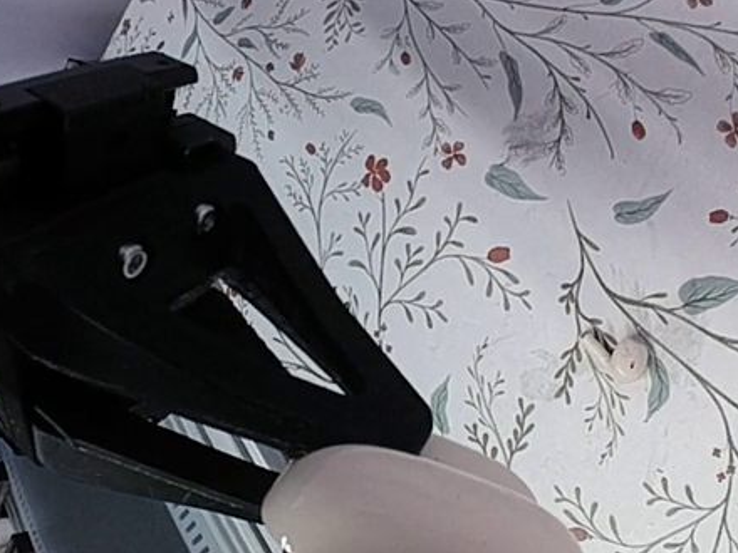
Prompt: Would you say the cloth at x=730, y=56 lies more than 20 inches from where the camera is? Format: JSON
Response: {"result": false}

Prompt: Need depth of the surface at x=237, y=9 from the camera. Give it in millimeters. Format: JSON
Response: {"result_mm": 374}

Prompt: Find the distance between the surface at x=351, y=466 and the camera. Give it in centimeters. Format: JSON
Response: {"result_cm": 8.4}

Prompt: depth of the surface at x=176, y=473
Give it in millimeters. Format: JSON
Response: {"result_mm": 108}

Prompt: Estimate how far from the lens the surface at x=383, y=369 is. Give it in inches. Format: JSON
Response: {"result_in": 4.3}

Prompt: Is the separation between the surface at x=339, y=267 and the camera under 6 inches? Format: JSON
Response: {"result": false}

